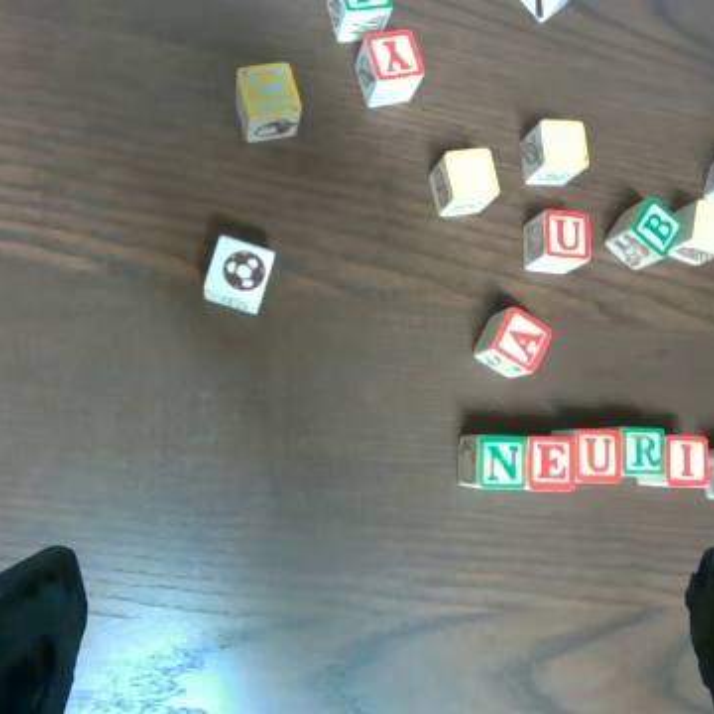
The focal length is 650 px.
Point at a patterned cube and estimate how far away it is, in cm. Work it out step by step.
Location: (560, 229)
Opposite edges: (524, 241), (590, 241)
Size in the image = 590 - 524 = 66 px
True size ~ 3.9 cm
Distance from the camera = focal length * true size / size in the image = 650 * 3.9 / 66 = 38.4 cm
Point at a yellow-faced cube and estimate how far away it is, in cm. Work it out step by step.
Location: (463, 177)
Opposite edges: (433, 187), (496, 177)
Size in the image = sqrt((496 - 433)**2 + (187 - 177)**2) = 64 px
True size ~ 3.7 cm
Distance from the camera = focal length * true size / size in the image = 650 * 3.7 / 64 = 37.6 cm
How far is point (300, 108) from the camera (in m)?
0.359
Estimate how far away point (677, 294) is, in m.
0.437
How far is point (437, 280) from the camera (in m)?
0.395
